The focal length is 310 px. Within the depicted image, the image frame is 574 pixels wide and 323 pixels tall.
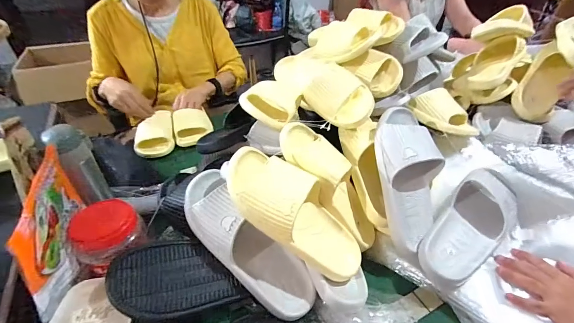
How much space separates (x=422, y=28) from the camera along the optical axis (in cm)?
68.3

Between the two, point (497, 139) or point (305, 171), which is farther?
point (497, 139)

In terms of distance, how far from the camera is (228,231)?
45.3 centimetres

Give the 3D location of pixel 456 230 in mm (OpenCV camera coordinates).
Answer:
(291, 117, 499)

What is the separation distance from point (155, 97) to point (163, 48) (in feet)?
0.515

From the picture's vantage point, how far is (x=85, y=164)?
1.742ft

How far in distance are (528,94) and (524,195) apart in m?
0.275

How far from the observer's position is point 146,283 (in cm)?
44.0

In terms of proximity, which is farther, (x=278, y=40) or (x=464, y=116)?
(x=278, y=40)

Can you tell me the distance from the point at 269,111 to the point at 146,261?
303 mm

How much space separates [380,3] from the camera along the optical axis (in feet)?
4.365

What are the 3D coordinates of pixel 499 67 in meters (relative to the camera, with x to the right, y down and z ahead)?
(0.508, -0.225, 0.699)

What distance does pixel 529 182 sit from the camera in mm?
579

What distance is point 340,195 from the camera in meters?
0.558

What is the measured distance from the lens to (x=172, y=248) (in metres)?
0.469

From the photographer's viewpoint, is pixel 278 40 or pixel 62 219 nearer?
pixel 62 219

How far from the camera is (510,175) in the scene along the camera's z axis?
593 millimetres

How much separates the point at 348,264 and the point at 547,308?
0.981 feet

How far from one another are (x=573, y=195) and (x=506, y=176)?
0.367 feet

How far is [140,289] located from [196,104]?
1.951 ft

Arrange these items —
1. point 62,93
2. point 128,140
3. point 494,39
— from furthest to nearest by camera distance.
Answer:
point 62,93 → point 128,140 → point 494,39

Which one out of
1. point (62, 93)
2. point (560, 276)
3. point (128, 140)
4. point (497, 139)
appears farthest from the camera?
point (62, 93)

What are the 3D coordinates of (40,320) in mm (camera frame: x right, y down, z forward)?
(-322, 209, 423)
